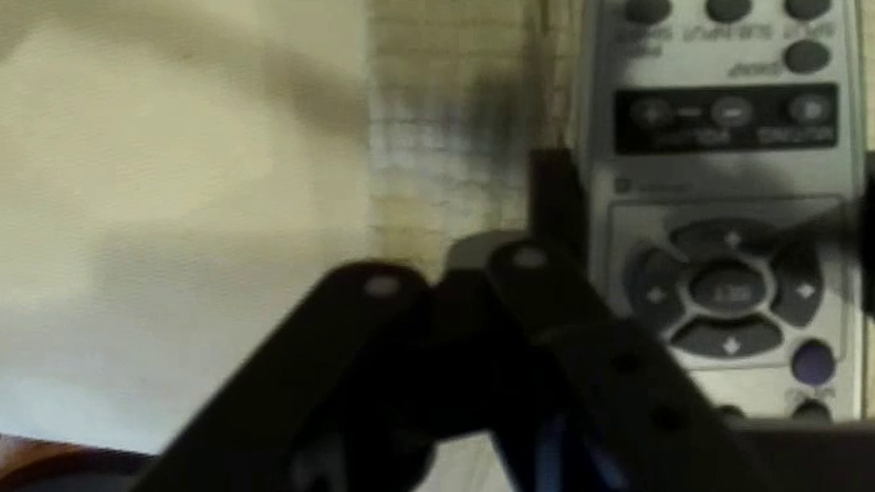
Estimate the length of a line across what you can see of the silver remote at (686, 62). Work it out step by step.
Real span ≈ 4.3 cm
Edge pixels: (585, 62), (861, 63)
Span in pixels = sqrt((861 - 585)^2 + (63 - 62)^2) = 276 px
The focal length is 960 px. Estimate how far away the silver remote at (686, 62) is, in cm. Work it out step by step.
Distance = focal length * real span / span in pixels = 960 * 4.3 / 276 = 15.0 cm
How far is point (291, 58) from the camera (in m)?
0.211
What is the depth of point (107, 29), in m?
0.206
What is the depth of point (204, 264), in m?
0.213
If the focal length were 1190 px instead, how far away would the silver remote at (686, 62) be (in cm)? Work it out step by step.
Distance = focal length * real span / span in pixels = 1190 * 4.3 / 276 = 18.5 cm
